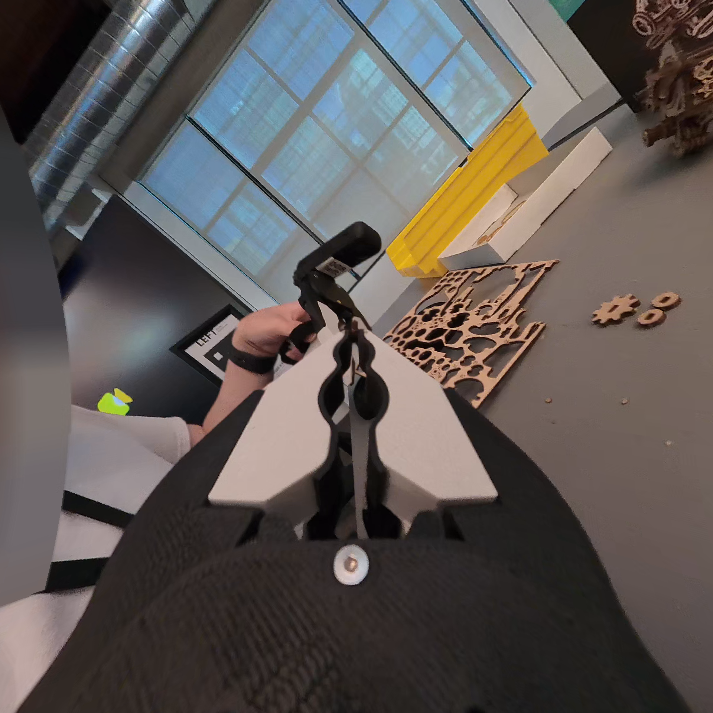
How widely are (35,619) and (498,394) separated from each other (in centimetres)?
30.8

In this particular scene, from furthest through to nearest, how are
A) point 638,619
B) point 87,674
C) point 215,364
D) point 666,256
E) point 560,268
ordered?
point 215,364 → point 560,268 → point 666,256 → point 638,619 → point 87,674

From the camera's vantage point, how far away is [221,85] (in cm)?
256.7

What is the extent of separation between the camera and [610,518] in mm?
112

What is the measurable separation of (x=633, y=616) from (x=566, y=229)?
316 mm

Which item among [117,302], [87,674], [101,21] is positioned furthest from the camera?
[101,21]

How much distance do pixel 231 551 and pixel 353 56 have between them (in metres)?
3.651

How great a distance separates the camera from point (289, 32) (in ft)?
8.253

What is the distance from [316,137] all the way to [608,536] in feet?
10.963

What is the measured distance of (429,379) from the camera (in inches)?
3.93

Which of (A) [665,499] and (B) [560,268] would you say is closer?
(A) [665,499]

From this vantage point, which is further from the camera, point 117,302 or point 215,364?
point 117,302

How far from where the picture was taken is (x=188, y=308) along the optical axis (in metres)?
1.454

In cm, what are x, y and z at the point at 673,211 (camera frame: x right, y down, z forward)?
(20.8, -9.5, 19.6)

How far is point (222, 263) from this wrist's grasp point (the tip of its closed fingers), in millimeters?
3091

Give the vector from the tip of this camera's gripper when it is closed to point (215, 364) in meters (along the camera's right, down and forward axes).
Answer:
(-0.390, 0.035, 0.675)

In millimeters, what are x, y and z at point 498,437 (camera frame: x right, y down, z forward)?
(37, 21, 78)

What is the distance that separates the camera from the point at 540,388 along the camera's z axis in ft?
0.598

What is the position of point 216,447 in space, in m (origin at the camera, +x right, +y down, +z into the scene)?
(-0.036, 0.023, 0.076)

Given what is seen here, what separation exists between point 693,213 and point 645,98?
0.943ft

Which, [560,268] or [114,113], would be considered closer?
[560,268]

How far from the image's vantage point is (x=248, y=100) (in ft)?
8.561

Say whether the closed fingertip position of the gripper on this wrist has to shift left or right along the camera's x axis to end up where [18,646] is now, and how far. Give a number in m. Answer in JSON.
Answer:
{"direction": "left", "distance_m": 0.176}

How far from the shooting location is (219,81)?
8.398 ft

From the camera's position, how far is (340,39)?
8.374ft

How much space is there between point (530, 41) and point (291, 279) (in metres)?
2.887

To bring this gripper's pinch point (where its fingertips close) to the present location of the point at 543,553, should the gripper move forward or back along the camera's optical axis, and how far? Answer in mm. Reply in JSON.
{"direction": "back", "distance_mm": 98}
